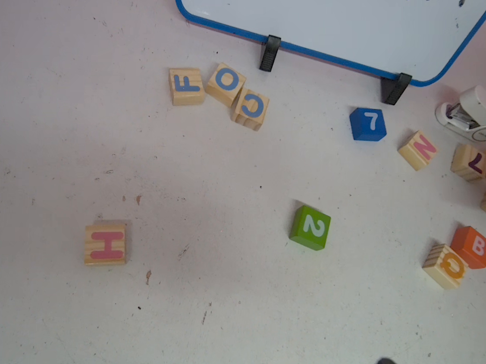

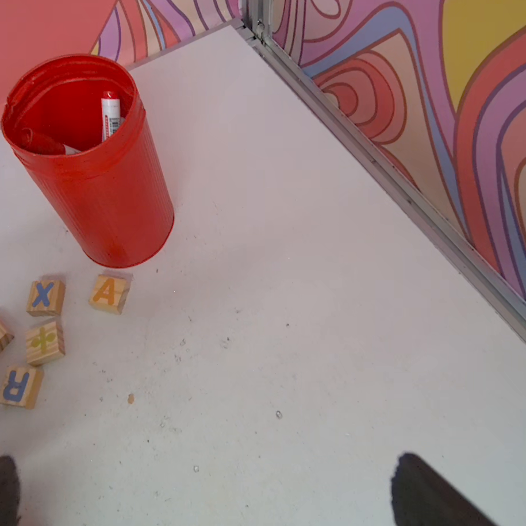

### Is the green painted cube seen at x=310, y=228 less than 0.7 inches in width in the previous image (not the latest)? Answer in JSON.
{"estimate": false}

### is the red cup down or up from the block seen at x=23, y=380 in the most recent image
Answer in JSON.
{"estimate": "up"}

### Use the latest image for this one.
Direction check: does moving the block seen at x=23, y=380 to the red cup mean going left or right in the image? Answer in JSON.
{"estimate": "right"}

